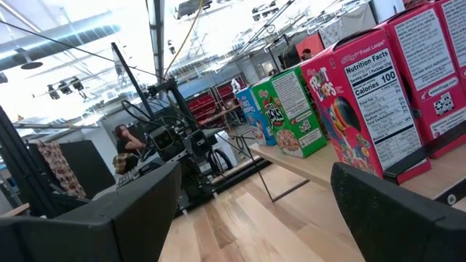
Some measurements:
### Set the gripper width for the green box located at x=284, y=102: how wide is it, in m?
0.068 meters

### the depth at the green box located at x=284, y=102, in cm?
31.5 centimeters

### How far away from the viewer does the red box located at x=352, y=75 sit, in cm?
17.6 centimeters

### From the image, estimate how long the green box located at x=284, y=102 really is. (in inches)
4.6 inches

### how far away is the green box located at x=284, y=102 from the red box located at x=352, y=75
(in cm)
14.1 centimeters

